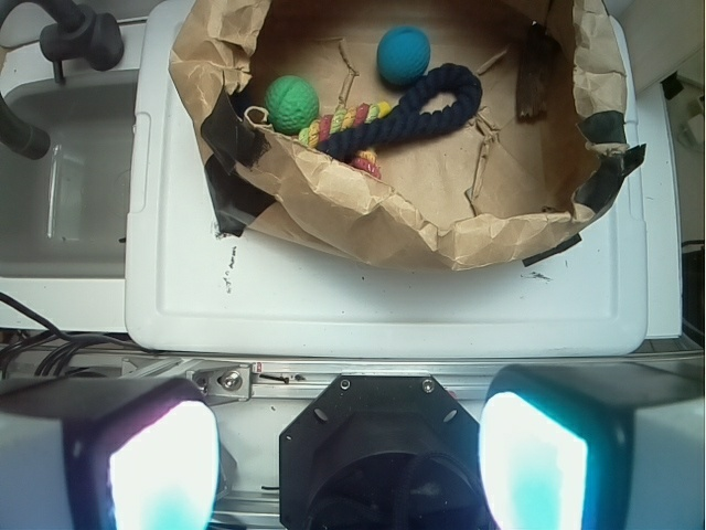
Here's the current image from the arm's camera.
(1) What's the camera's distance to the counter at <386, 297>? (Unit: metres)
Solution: ~0.284 m
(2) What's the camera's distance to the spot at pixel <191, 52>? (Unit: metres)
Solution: ~0.198 m
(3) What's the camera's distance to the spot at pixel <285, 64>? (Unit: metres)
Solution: ~0.293 m
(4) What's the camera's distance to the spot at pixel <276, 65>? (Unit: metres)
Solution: ~0.293 m
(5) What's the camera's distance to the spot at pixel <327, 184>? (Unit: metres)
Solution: ~0.180 m
